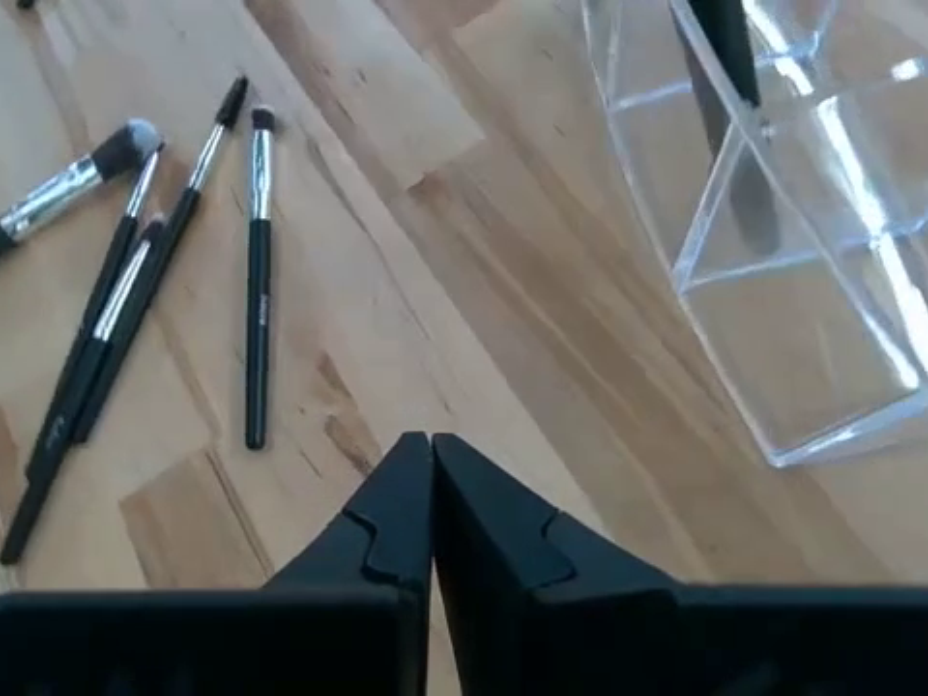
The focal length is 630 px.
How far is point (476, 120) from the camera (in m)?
0.227
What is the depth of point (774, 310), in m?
0.180
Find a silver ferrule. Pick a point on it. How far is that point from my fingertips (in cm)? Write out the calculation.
Where the fingertips would meet: pixel (440, 457), depth ≈ 10.9 cm
Silver ferrule: pixel (78, 180), depth ≈ 25.7 cm
Forward = object depth − fingertip depth = 25.7 − 10.9 = 14.8 cm
Right of the fingertips ≈ -13.4 cm
Down from the fingertips ≈ -8.8 cm
Straight-line distance = √(forward² + right² + down²) = √(14.8² + (-13.4)² + (-8.8)²) = 21.8 cm
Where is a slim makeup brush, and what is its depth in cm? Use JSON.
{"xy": [132, 144], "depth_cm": 25.5}
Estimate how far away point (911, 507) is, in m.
0.157
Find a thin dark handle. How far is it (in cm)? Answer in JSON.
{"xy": [261, 229], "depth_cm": 23.0}
